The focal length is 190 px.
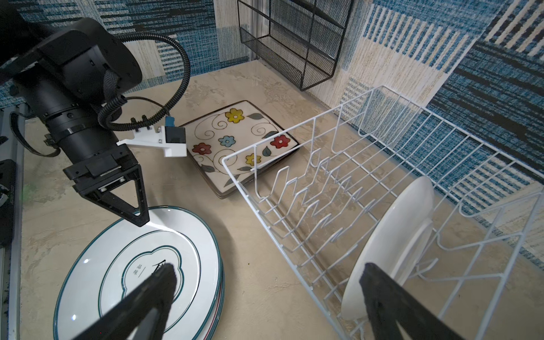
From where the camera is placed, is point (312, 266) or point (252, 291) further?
point (312, 266)

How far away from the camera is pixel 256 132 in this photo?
472mm

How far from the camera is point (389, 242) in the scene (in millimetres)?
188

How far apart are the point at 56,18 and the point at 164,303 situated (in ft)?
2.398

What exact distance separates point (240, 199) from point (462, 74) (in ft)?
1.590

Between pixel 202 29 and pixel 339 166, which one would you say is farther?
pixel 202 29

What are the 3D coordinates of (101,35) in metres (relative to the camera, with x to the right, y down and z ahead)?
(-0.182, -0.134, 0.207)

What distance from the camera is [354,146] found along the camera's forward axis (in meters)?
0.516

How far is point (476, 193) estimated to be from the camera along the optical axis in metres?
0.411

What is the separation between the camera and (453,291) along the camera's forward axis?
1.033ft

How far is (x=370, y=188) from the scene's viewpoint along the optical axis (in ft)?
1.433

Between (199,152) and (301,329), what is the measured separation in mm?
346

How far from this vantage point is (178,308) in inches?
10.80

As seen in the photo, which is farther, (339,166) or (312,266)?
(339,166)

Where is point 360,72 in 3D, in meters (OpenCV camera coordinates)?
(0.249, -0.241, 0.518)

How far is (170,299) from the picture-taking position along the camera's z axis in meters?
0.093

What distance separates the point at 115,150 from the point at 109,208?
0.230ft
